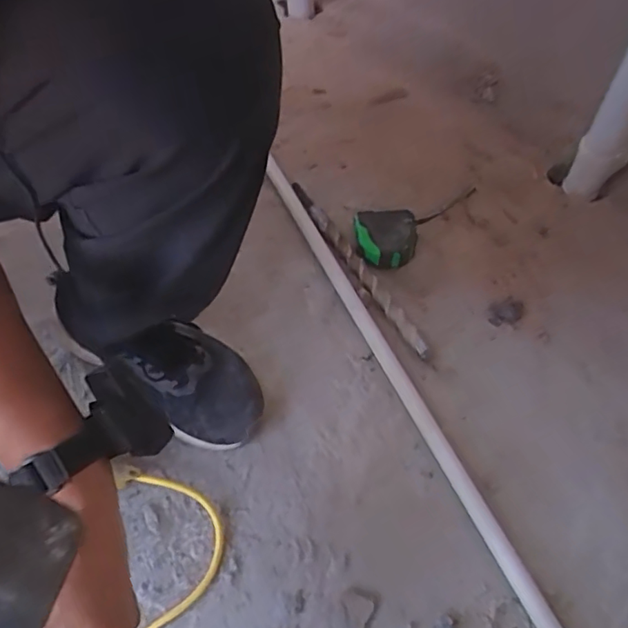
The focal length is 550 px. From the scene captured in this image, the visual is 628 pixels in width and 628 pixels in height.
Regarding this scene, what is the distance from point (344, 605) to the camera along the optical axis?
0.54 m

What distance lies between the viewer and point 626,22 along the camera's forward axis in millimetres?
721

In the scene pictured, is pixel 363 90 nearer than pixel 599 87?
No

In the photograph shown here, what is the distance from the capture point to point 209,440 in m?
0.62

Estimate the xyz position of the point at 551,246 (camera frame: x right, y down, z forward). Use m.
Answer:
(0.341, -0.098, 0.798)

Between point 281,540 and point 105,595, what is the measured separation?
0.25 metres

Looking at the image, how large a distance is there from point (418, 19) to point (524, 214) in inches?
16.60

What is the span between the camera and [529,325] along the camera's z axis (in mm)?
726

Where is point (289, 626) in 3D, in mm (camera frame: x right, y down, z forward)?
(-23, 299, 530)

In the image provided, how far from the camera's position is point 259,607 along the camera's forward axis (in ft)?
1.76

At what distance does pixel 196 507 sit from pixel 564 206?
64.7 centimetres

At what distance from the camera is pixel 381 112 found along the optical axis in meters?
1.00

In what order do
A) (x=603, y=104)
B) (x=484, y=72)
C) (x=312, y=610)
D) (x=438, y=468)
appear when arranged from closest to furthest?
(x=312, y=610), (x=438, y=468), (x=603, y=104), (x=484, y=72)

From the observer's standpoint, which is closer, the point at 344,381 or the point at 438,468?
the point at 438,468

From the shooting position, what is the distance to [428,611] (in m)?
0.54

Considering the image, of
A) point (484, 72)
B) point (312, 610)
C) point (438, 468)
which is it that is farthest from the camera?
point (484, 72)

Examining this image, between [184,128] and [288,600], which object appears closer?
[184,128]

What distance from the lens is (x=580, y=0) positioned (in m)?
0.84

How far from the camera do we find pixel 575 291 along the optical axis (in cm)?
77.6

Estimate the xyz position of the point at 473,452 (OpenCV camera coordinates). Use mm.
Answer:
(185, 160, 642)

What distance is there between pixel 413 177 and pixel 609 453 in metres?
0.51

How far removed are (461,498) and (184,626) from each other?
0.30m

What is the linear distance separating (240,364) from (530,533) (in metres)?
0.36
